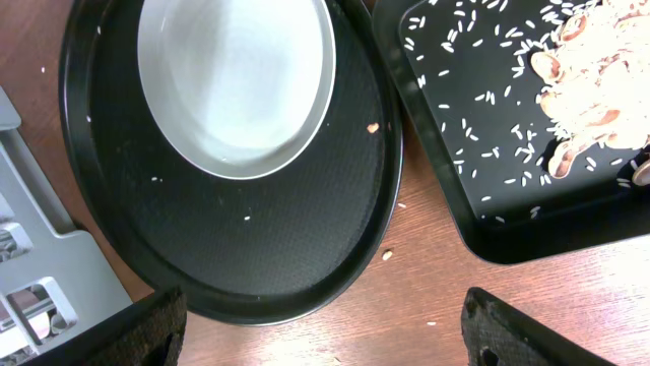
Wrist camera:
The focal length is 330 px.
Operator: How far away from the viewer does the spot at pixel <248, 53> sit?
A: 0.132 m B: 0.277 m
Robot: B
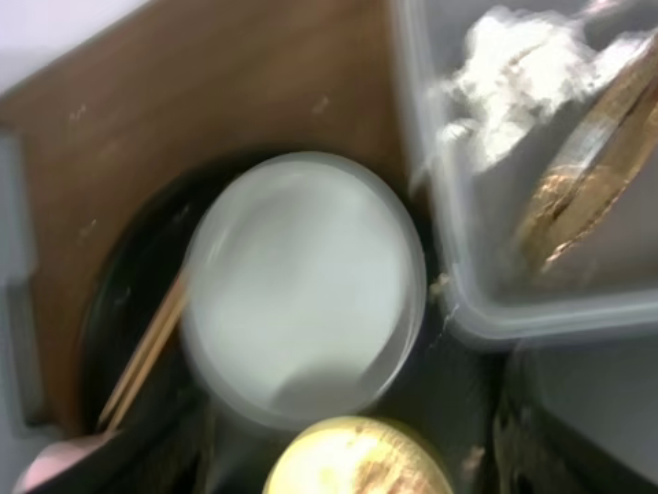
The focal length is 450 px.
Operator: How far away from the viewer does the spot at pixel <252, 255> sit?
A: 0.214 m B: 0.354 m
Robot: B
